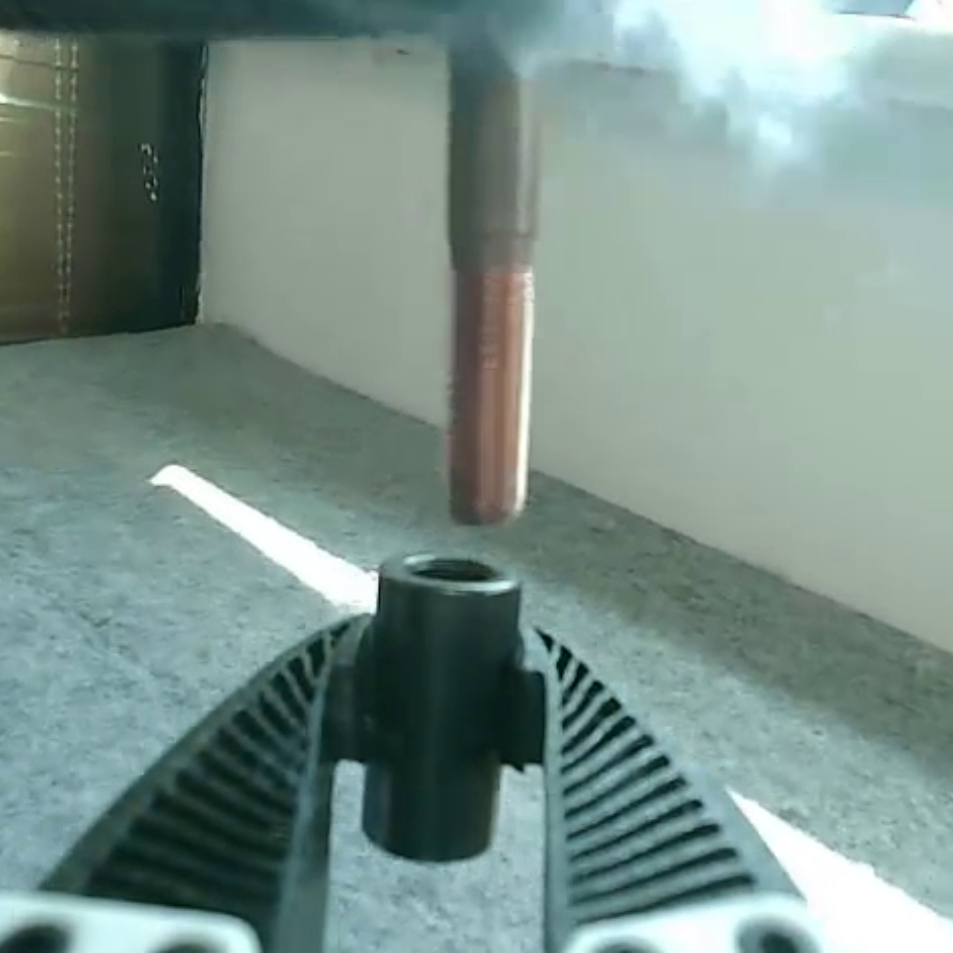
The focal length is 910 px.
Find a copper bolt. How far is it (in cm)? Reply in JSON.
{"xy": [492, 114], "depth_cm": 10.3}
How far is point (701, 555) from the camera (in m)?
0.508
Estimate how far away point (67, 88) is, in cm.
66.5
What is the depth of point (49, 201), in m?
0.691
